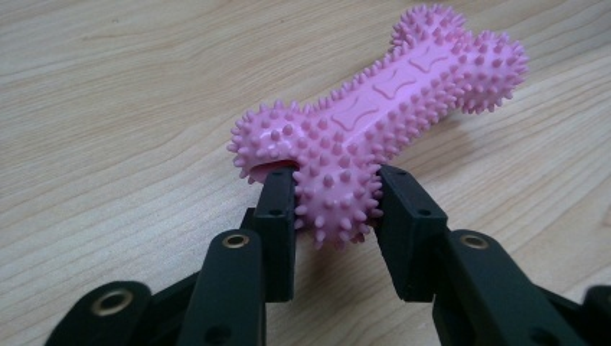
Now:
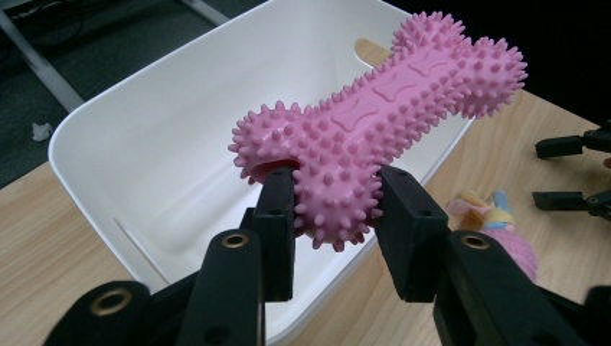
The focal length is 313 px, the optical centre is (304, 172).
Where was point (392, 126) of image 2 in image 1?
moved
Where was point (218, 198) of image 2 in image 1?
out of view
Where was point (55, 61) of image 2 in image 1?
out of view
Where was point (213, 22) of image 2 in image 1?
out of view
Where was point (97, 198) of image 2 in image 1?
out of view
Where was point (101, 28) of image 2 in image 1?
out of view
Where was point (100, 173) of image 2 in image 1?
out of view
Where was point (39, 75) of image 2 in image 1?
out of view
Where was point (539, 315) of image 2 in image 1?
on the gripper
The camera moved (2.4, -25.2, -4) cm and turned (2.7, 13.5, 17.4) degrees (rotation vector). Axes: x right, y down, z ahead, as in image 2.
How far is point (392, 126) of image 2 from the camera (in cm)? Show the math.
Same point in image 1: it moved, so can't triangulate
Depth ~ 9.0 cm
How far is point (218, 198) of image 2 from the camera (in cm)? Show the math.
Same point in image 1: out of view, so can't triangulate
Depth ~ 30.9 cm
